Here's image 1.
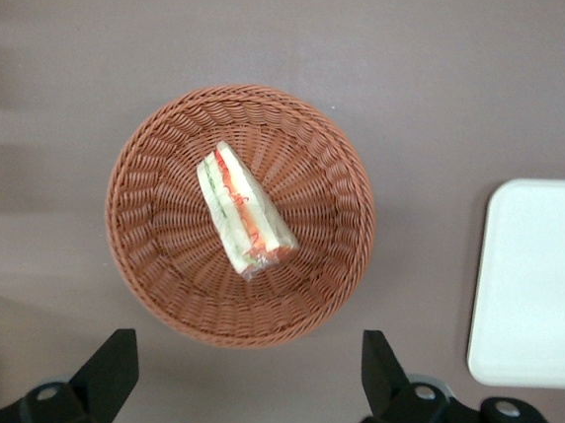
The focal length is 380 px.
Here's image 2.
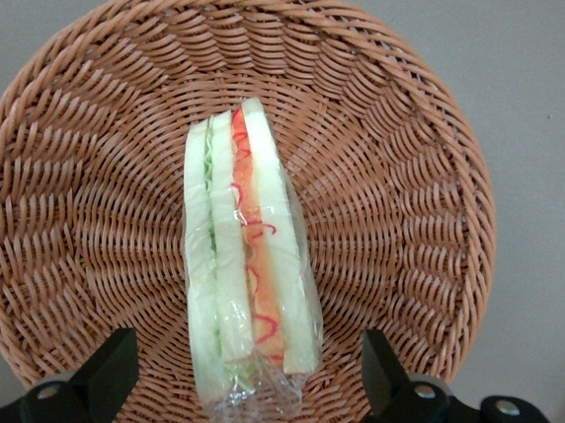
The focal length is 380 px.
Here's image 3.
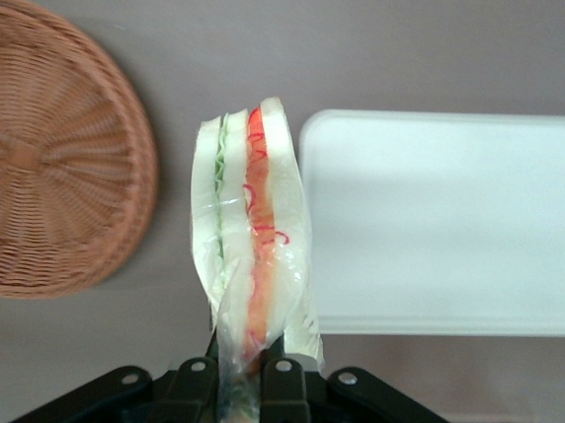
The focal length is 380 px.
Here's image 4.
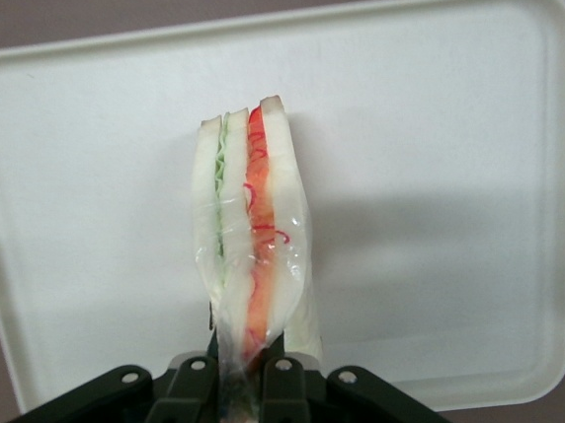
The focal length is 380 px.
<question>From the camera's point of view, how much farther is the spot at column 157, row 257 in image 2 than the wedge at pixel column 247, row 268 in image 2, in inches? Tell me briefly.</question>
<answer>Close to 3.8 inches.</answer>
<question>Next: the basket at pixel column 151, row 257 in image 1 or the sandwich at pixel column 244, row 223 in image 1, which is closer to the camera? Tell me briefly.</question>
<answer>The sandwich is in front.</answer>
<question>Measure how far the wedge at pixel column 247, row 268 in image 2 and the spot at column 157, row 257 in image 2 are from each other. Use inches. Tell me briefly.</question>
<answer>approx 4.7 inches</answer>
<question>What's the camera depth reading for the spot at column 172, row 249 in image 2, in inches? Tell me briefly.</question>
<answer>It's 10.0 inches away.</answer>
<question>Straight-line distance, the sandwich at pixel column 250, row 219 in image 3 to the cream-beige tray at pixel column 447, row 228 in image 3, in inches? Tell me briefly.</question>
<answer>Somewhere around 13.9 inches.</answer>
